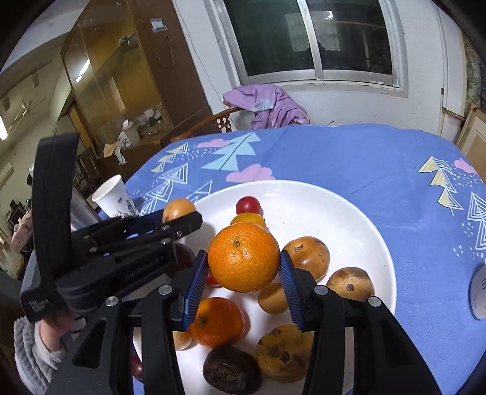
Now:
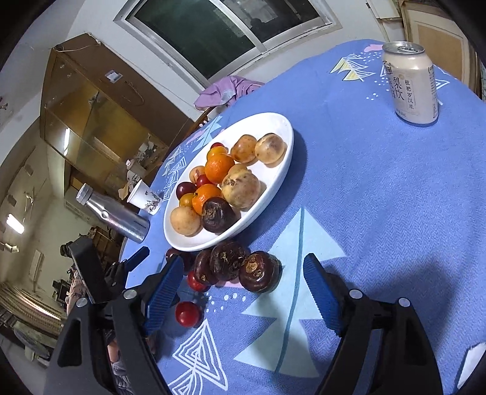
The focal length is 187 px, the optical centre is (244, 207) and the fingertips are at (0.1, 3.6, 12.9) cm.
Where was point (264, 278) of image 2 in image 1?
out of view
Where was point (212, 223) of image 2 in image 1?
[224, 383]
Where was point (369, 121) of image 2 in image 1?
[448, 291]
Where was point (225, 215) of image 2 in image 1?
[250, 383]
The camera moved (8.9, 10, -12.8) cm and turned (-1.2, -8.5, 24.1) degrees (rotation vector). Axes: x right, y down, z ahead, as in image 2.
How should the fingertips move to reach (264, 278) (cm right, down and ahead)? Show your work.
Match in image 1: out of view, so can't triangulate
Estimated depth ≈ 15.4 cm
Right of the camera ≈ 1.8 cm
Down from the camera ≈ 6.2 cm
Offset = (right, down, depth) - fingertips = (1.8, 6.2, 15.4) - (0.1, 3.6, 12.9) = (1.7, 2.6, 2.5) cm
Is that point where the fingertips would close? no
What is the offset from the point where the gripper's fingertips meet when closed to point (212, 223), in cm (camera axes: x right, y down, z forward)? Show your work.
Match in image 1: (224, 383)
Lens distortion: too large to triangulate
Estimated depth ≈ 21.7 cm
Right of the camera = (x - centre x) * depth / focal length = (212 - 244) * 21.7 / 187 = -3.7 cm
Down from the camera = (y - centre y) * depth / focal length = (223 - 207) * 21.7 / 187 = 1.9 cm
Offset = (right, down, depth) - fingertips = (-3.7, 1.9, 21.7) - (0.1, 3.6, 12.9) = (-3.8, -1.7, 8.8) cm
Is that point where the fingertips would close? no
